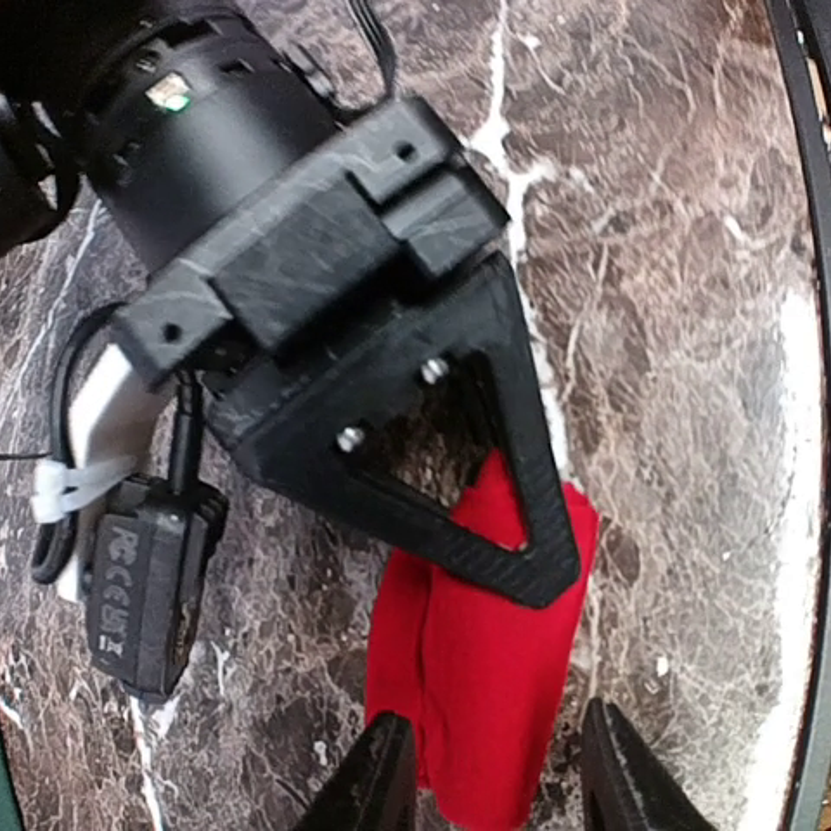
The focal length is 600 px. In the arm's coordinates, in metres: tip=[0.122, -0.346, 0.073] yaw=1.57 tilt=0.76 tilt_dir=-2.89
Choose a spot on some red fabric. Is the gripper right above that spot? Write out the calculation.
Red fabric: pixel (470, 665)
Going straight down, the gripper lands at: (539, 689)
Error right in the picture ≈ -0.015 m
Error up in the picture ≈ 0.007 m
Picture right, in the arm's axes = (cos(yaw), sin(yaw)) = (cos(1.57), sin(1.57)) = (0.001, 1.000)
Picture up, in the arm's axes = (-sin(yaw), cos(yaw)) = (-1.000, 0.001)
Move = error right · picture right + error up · picture up = -0.015 · (0.001, 1.000) + 0.007 · (-1.000, 0.001) = (-0.007, -0.015) m
Goal = tip + move = (0.122, -0.346) + (-0.007, -0.015) = (0.115, -0.361) m
Length of the move = √((-0.007)² + (-0.015)²) = 0.017 m
Lined up (within 0.02 m)? 0.017 < 0.02, so yes
